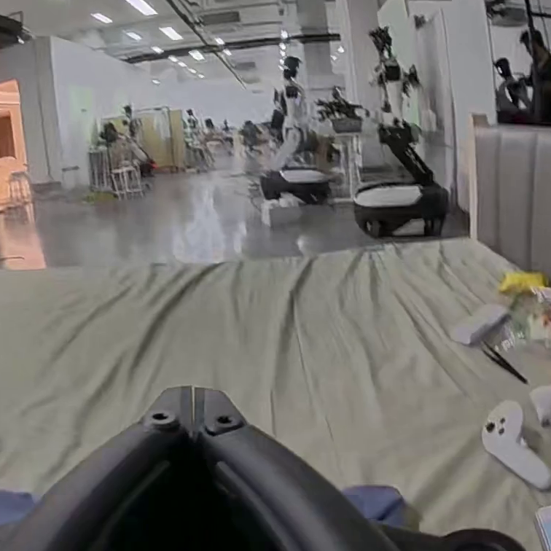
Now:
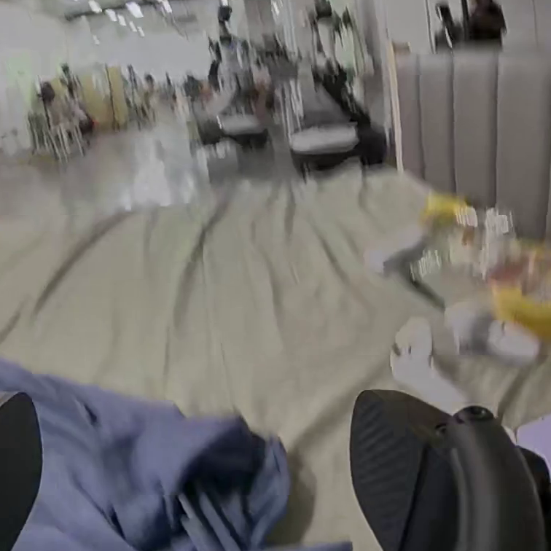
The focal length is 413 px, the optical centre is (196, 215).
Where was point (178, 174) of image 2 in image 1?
[232, 221]
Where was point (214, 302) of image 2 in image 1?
[313, 372]
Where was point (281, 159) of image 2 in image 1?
[342, 213]
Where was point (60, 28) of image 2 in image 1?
[122, 68]
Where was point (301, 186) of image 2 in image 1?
[379, 252]
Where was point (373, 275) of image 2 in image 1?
[460, 349]
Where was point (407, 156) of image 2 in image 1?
[482, 227]
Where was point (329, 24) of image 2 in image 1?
[397, 84]
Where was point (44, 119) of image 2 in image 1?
[104, 157]
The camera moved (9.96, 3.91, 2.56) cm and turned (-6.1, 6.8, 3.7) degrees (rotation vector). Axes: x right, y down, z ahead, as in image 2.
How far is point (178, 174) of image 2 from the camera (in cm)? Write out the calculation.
Match in image 1: (232, 221)
Lens distortion: small
Without the rotation = (232, 221) rotated by (6.1, -6.8, -3.7) degrees = (182, 176)
Shift in x = 182 − 178 = 4 px, too small to triangulate
Depth ≈ 395.3 cm
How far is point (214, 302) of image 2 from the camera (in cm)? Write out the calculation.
Match in image 1: (313, 372)
Lens distortion: too large to triangulate
Depth ≈ 64.6 cm
